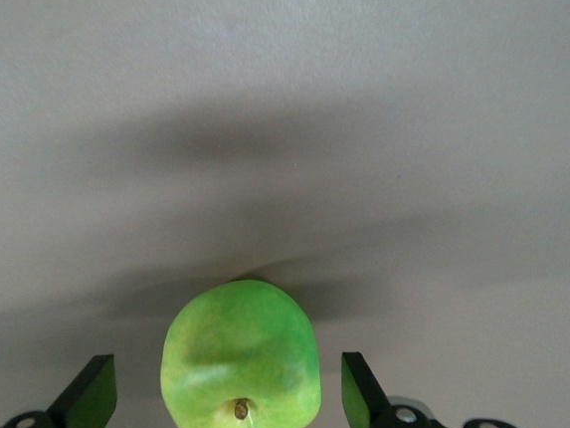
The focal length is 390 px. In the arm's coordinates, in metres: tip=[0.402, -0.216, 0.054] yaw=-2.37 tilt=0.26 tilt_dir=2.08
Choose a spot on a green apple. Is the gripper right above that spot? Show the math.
Green apple: pixel (240, 366)
Where the gripper would land: (228, 360)
Gap right in the image: about 0.005 m
Gap up in the image: about -0.002 m
Image right, in the arm's axes = (cos(yaw), sin(yaw)) = (cos(-2.37), sin(-2.37)) = (-0.717, -0.697)
Image up, in the arm's axes = (-sin(yaw), cos(yaw)) = (0.697, -0.717)
Move = gap right * image right + gap up * image up = 0.005 * (-0.717, -0.697) + (-0.002) * (0.697, -0.717) = (-0.005, -0.002) m
Target = tip + move = (0.402, -0.216) + (-0.005, -0.002) = (0.397, -0.218) m
Length of the move = sqrt((-0.005)^2 + (-0.002)^2) = 0.005 m
Lined up (within 0.02 m)? 0.005 < 0.02, so yes
